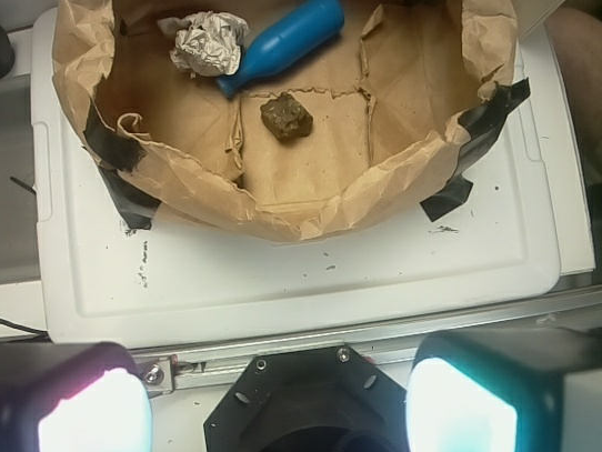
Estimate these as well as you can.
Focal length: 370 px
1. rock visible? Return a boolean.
true
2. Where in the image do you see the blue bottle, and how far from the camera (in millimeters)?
(284, 40), 277 mm
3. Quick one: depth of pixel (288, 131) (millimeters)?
282
